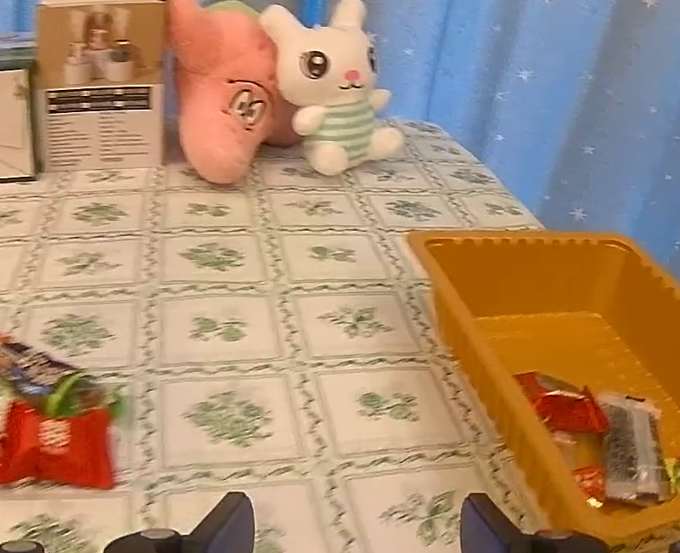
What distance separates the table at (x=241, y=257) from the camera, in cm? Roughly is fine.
51 cm or so.
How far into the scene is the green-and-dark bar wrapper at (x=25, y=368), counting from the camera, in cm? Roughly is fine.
Close to 36 cm.
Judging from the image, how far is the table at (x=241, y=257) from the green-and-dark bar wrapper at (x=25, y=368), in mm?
About 206 mm.
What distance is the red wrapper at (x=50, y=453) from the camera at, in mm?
I'd estimate 298 mm.
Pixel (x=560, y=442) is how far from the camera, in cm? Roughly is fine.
Approximately 37 cm.
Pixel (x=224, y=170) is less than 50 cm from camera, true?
No.
